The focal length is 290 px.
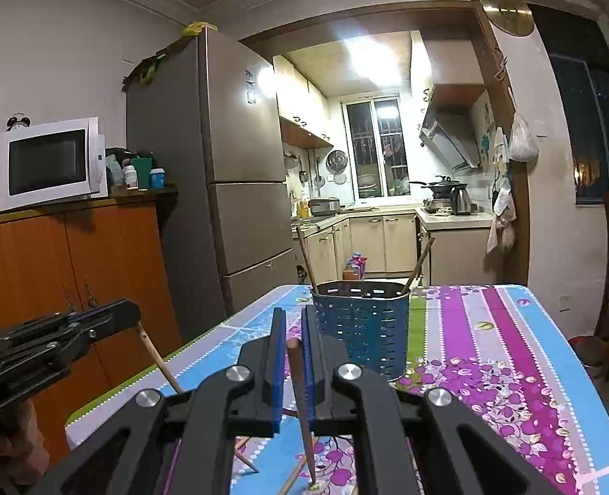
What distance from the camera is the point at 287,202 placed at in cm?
152.3

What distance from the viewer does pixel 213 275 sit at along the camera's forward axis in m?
1.107

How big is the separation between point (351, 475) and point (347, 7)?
6.602 ft

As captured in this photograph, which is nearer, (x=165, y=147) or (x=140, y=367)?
(x=140, y=367)

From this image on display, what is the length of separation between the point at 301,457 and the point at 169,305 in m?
0.984

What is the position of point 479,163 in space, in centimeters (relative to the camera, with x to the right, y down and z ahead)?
(144.6, -68.4, 200.0)

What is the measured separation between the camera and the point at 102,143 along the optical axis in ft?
2.683

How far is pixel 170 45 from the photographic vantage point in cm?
100.6

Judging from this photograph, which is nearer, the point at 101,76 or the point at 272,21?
the point at 101,76

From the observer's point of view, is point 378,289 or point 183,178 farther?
point 183,178

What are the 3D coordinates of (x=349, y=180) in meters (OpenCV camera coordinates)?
(0.589, -0.862, 3.656)

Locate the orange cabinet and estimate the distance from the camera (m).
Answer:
[71,274], 0.685 m

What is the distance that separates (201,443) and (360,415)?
0.130 feet

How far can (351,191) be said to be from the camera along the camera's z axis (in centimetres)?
367.1

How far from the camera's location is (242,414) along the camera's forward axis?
0.215ft

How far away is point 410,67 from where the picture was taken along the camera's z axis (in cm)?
255.1

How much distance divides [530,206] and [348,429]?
1659 millimetres

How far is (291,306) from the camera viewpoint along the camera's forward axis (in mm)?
777
